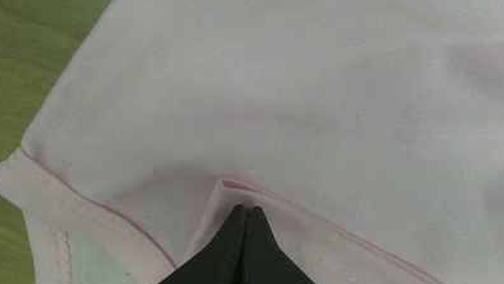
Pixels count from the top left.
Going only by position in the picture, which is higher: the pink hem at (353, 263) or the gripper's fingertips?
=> In the picture, the gripper's fingertips appear higher than the pink hem at (353, 263).
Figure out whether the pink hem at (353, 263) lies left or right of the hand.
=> It's right for the pink hem at (353, 263).
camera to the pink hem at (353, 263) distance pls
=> Approximately 15.8 cm.
